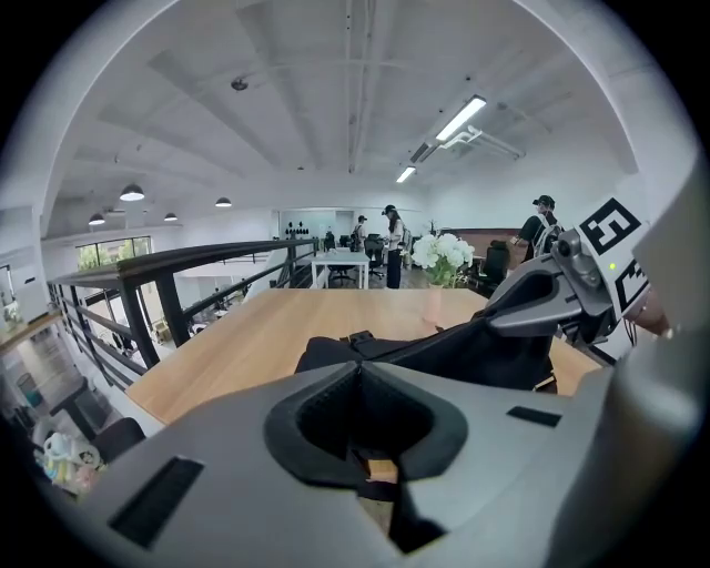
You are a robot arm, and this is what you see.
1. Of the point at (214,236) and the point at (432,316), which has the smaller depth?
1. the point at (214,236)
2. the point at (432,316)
2. the point at (432,316)
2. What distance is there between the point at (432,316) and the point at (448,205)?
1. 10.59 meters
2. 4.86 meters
2. 4.86 meters
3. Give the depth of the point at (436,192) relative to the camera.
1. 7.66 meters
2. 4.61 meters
2. 4.61 meters
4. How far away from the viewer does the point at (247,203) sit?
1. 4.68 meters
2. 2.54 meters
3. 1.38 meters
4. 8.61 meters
1. 4.68 meters
